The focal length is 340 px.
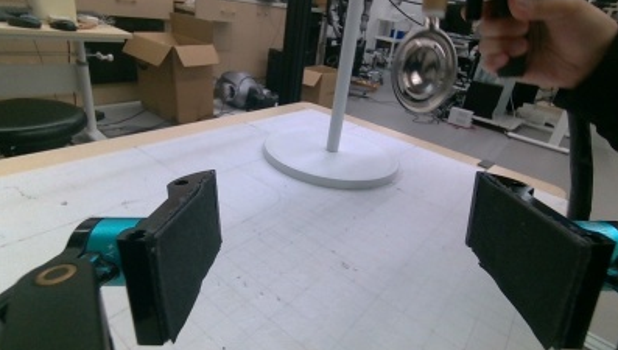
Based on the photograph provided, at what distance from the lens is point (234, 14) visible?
2843 millimetres

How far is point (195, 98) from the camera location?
226.2 cm

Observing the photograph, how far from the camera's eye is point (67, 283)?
5.6 centimetres

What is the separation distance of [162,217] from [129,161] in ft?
1.355

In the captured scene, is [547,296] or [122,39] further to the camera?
[122,39]

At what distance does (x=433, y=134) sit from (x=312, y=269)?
274.9 centimetres

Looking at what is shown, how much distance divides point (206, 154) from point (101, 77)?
231.0 centimetres

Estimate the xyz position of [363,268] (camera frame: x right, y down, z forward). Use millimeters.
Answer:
(50, 86, 309)

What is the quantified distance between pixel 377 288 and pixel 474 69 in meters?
3.713

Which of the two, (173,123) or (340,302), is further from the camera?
(173,123)

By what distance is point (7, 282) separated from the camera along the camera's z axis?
0.807 feet

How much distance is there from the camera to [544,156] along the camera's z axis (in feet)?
8.868

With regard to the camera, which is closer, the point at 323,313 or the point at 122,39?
the point at 323,313

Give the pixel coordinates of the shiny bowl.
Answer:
[424, 59]

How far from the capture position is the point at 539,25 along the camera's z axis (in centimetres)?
30.1

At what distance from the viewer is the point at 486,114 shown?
125.80 inches

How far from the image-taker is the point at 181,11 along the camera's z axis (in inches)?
100.35

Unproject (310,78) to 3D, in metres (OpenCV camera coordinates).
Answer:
(0.013, -0.761, 2.662)
